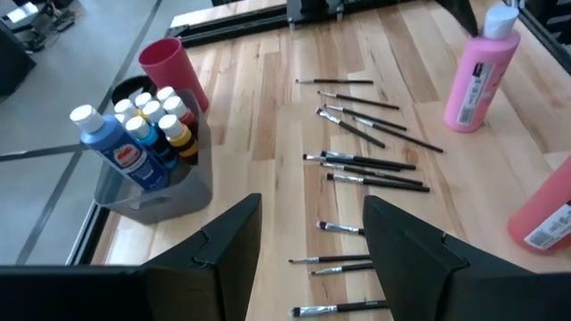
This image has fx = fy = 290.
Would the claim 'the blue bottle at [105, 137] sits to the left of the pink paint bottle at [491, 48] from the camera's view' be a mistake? no
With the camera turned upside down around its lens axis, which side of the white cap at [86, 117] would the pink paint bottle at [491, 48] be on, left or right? left
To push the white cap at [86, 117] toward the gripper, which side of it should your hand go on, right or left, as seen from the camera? left
